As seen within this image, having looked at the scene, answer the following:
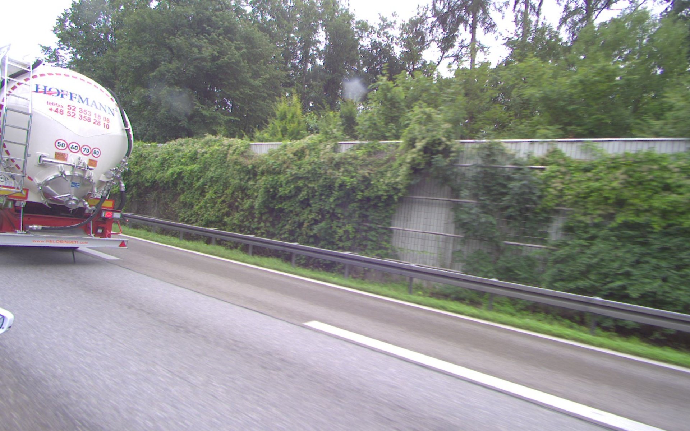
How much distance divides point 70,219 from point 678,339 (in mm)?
14023

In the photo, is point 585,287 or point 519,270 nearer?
point 585,287

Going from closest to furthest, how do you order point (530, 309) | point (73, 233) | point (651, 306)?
point (73, 233), point (651, 306), point (530, 309)

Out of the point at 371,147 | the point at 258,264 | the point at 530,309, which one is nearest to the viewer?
the point at 530,309

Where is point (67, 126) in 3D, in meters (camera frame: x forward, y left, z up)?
(6.00, 4.73, 1.61)

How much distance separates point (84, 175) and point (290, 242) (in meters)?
7.79

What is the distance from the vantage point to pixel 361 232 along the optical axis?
40.8ft

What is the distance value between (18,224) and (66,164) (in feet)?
4.21

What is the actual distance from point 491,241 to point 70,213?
10.6m

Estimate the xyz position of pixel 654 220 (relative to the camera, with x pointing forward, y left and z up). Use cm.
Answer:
(798, -693, 10)

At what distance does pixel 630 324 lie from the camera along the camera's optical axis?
26.0 feet

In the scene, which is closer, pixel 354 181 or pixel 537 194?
pixel 537 194

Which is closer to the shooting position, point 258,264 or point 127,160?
point 127,160

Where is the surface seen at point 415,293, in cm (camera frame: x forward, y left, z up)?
(1018, -199, -190)

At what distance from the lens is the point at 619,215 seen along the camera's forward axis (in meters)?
8.65

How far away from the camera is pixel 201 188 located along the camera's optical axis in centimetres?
1568

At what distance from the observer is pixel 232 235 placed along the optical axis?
12413 mm

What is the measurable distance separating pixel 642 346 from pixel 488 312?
2.65 metres

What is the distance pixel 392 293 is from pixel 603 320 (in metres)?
4.88

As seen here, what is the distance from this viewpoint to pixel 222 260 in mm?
10903

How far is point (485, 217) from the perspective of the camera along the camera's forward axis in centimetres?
930

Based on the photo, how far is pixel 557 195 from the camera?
8.93 meters

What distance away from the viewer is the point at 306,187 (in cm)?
1254
